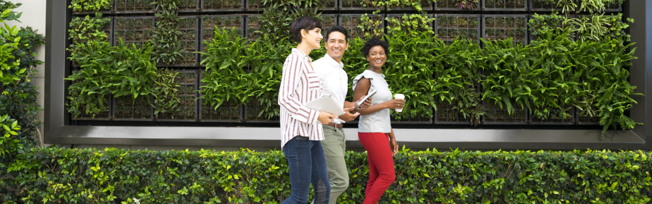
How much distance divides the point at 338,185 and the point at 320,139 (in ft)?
2.06

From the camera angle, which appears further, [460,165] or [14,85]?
[14,85]

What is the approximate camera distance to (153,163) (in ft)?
14.5

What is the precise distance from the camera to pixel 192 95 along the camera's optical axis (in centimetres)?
544

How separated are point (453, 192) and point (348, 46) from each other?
2.37m

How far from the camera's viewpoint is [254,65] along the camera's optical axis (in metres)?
5.21

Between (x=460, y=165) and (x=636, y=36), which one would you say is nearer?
(x=460, y=165)

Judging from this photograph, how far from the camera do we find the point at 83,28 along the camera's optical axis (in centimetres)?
550

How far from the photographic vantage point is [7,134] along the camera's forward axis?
454 centimetres

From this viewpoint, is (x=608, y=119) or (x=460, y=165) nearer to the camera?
(x=460, y=165)

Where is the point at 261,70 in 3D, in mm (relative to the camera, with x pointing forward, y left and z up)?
(5137, 935, 453)

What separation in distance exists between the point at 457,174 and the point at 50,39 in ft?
20.3

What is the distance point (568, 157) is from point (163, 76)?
551 cm

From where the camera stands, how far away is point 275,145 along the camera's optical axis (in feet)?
16.9

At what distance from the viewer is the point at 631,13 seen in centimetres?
508

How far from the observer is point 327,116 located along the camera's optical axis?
275 cm

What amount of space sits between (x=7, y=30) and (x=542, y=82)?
26.2 feet

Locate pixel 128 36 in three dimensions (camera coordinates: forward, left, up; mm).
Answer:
(5531, 3057, 1014)

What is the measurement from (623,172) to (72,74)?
757 cm

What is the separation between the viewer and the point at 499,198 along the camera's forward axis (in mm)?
4305

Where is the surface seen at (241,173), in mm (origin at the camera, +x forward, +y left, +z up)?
(4328, 1024, -871)
